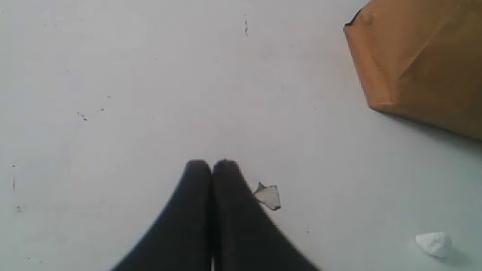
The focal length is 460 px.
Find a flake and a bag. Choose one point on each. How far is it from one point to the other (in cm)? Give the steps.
Flake: pixel (268, 195), depth ≈ 32.1 cm
Bag: pixel (440, 7), depth ≈ 38.1 cm
Gap in the image plane ≈ 20.3 cm
Depth gap = 38.1 - 32.1 = 6.0 cm
Straight-line distance = sqrt(gap in the image plane^2 + depth gap^2) = sqrt(20.3^2 + 6.0^2) = 21.2 cm
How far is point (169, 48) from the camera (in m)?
0.410
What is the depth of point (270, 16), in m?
0.515
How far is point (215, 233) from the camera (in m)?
0.091
